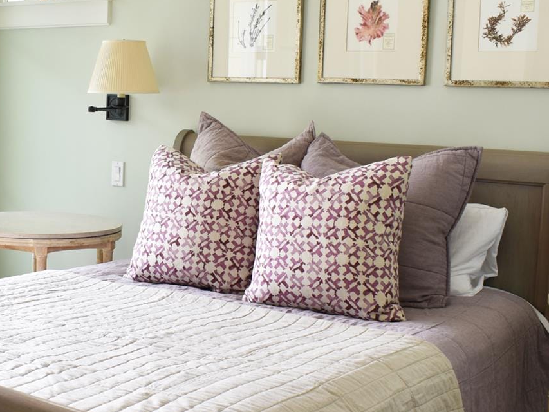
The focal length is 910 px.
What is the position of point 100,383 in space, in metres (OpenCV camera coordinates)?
(-0.34, 0.35, 1.73)

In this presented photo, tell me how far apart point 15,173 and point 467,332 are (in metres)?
2.39

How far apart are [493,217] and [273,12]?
1.10m

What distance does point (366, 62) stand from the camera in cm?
320

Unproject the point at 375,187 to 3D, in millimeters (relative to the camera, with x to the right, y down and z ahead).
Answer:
(264, -49, 2492)

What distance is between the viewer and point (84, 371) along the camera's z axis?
1809 millimetres

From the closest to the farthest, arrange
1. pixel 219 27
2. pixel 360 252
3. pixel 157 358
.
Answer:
pixel 157 358
pixel 360 252
pixel 219 27

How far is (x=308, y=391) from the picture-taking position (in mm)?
1817

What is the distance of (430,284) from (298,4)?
3.92 feet

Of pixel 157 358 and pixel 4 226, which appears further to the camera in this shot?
pixel 4 226

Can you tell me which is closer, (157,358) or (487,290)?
(157,358)

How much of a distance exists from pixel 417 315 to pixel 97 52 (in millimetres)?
1930

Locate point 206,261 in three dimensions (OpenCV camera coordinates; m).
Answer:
(-0.21, 0.17, 2.73)

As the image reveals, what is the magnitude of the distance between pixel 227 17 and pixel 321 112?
530 millimetres

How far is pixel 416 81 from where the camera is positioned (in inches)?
123

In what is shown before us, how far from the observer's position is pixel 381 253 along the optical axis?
2479 mm

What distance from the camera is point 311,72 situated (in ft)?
10.9

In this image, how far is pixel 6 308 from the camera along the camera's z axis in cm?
236

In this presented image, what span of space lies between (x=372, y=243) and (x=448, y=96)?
0.82 meters

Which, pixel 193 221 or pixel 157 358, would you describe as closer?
pixel 157 358

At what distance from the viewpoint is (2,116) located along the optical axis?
4091 mm

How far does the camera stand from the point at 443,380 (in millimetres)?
2199

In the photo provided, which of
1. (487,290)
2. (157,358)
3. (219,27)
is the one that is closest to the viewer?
(157,358)
